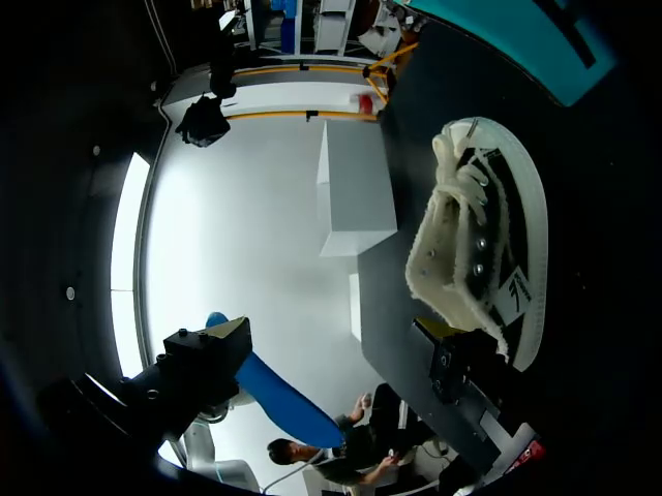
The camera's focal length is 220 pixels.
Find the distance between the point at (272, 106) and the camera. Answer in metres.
1.97m
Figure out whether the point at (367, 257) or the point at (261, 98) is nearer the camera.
the point at (367, 257)
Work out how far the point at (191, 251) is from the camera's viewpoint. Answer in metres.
1.56m
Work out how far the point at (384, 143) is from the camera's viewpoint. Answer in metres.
0.48m
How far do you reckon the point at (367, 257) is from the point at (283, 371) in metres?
1.35m
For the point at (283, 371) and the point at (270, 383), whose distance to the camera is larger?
the point at (283, 371)
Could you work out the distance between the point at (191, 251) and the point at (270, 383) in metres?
1.76m
